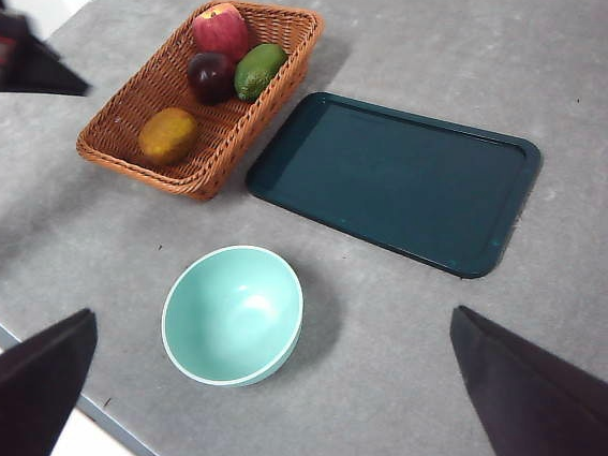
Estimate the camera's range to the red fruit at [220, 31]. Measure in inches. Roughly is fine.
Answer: I'd say 24 in.
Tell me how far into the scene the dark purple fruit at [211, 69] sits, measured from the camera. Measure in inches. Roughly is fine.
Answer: 22 in.
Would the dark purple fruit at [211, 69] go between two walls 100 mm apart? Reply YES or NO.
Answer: YES
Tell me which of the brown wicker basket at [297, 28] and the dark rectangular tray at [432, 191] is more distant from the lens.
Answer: The brown wicker basket.
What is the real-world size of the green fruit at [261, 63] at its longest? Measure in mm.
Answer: Best guess, 77 mm.
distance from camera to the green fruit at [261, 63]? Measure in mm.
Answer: Somewhere near 559 mm.
